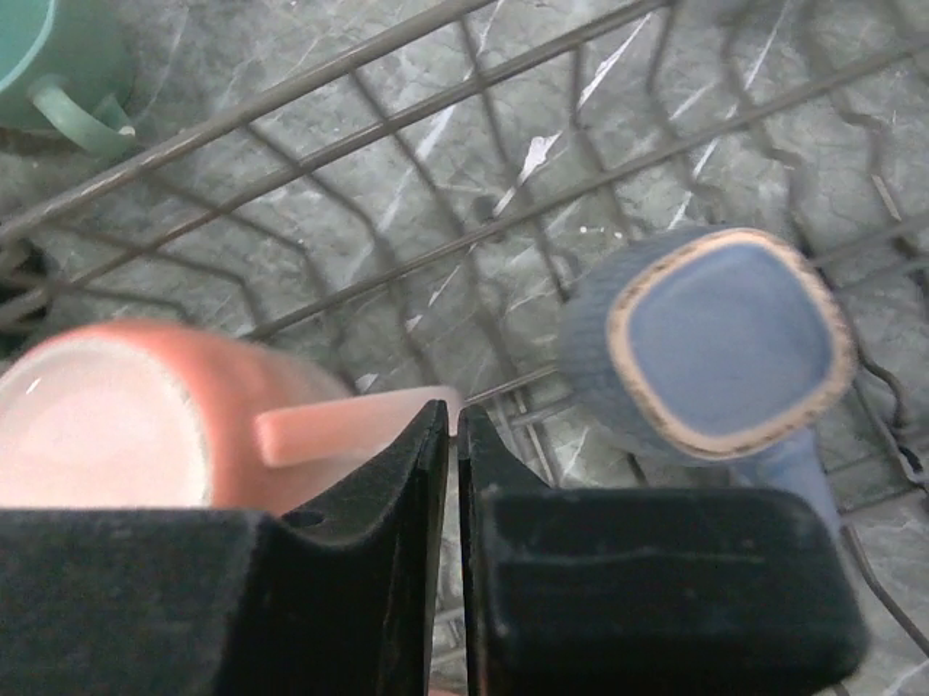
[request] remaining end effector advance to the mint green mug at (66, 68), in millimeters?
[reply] 120mm
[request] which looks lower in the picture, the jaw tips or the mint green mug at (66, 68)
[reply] the jaw tips
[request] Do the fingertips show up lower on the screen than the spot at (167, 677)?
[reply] no
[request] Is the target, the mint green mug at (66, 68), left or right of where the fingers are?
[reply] left
